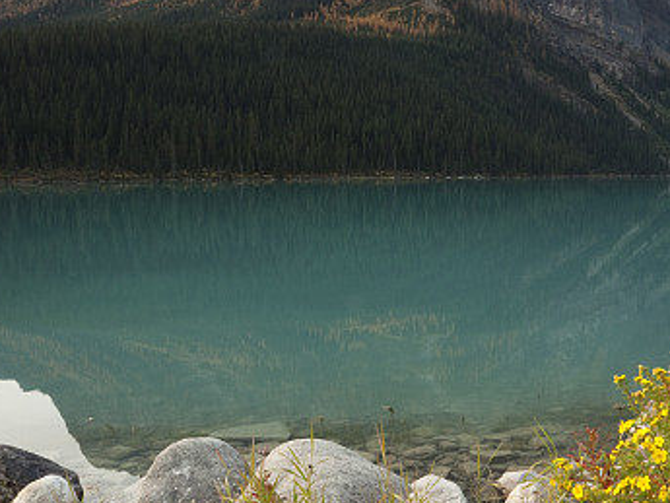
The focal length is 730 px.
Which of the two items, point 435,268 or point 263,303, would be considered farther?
point 435,268

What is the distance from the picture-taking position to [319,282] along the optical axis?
29.8 metres

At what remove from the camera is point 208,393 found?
16.4 metres

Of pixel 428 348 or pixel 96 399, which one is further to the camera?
pixel 428 348

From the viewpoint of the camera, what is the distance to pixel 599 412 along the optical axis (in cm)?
1430

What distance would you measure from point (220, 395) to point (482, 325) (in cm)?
882

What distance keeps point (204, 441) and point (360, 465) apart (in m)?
2.35

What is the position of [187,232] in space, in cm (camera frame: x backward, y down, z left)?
(-4951, -125, 933)

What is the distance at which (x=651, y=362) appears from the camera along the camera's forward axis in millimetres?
17072

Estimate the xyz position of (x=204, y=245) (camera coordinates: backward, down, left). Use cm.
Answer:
(-4223, -30, 701)

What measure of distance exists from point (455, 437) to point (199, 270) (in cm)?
2155

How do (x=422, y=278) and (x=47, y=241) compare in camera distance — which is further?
(x=47, y=241)

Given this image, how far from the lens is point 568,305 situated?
79.0 feet

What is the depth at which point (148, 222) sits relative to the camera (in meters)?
56.5

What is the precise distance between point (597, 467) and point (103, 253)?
122 ft

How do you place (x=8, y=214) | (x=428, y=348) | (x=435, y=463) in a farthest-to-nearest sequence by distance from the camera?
(x=8, y=214) > (x=428, y=348) > (x=435, y=463)

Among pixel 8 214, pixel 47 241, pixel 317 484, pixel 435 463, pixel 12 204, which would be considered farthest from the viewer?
pixel 12 204

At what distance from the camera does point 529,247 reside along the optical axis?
40.0m

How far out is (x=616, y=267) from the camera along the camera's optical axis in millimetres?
32196

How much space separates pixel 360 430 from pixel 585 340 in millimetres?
8803

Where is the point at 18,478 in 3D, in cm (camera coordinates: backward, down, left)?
(-1098, 320, 435)

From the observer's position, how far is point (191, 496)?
28.6 ft

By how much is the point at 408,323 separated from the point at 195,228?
32244 mm
